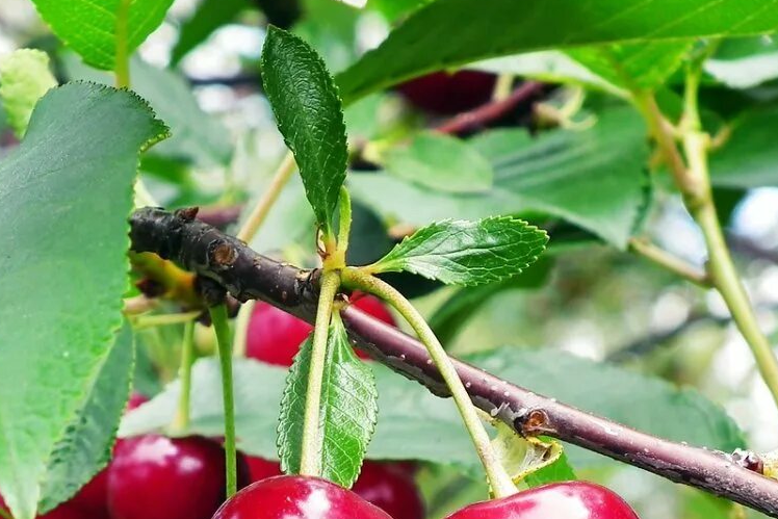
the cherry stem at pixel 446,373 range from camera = 0.17 m.
